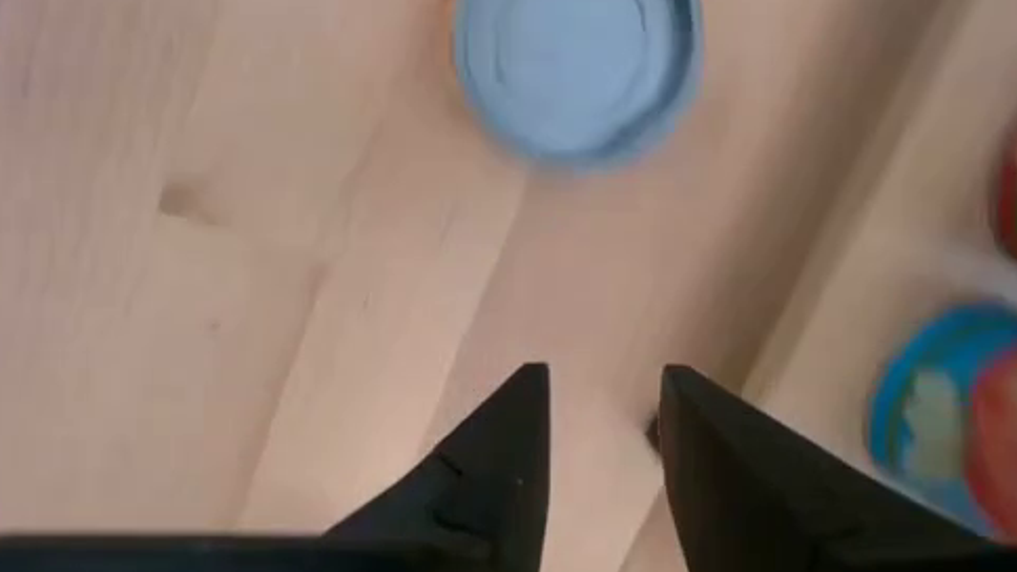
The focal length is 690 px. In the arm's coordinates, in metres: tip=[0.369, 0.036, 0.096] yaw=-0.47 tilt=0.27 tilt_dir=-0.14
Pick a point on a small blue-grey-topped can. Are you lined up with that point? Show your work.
Small blue-grey-topped can: at (578, 32)
Where the gripper would land: (483, 241)
Offset right in the picture ≈ 0.018 m
Offset up in the picture ≈ 0.059 m
Picture right, in the arm's axes = (cos(yaw), sin(yaw)) = (cos(-0.47), sin(-0.47)) = (0.892, -0.453)
Picture up, in the arm's axes = (-sin(yaw), cos(yaw)) = (0.453, 0.892)
Move = offset right × picture right + offset up × picture up = 0.018 × (0.892, -0.453) + 0.059 × (0.453, 0.892) = (0.043, 0.044) m
Goal = tip + move = (0.369, 0.036) + (0.043, 0.044) = (0.412, 0.080) m
Distance to move = √(0.043² + 0.044²) = 0.062 m
Lined up (within 0.02 m)? 0.062 ≥ 0.02, so no
